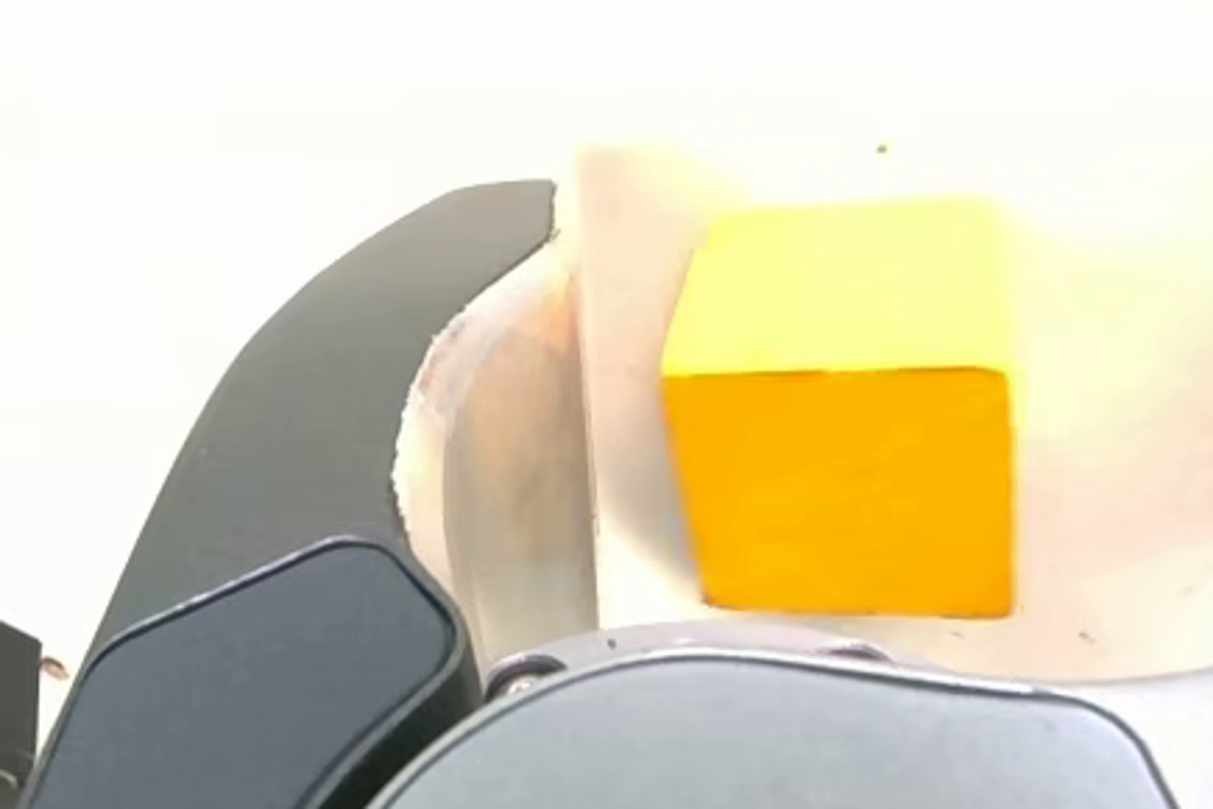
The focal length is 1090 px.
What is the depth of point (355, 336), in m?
0.090
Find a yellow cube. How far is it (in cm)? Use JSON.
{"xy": [837, 355], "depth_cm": 12.4}
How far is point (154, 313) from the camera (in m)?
0.205
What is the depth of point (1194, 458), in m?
0.162
